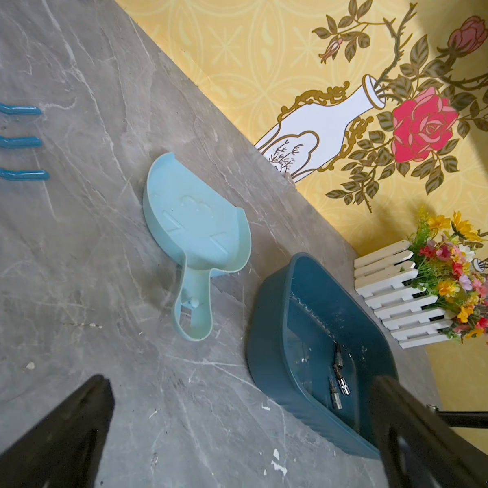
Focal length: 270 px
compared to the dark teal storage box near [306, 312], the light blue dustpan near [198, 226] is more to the left in this shot.
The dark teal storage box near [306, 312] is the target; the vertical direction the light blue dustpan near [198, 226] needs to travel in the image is down.
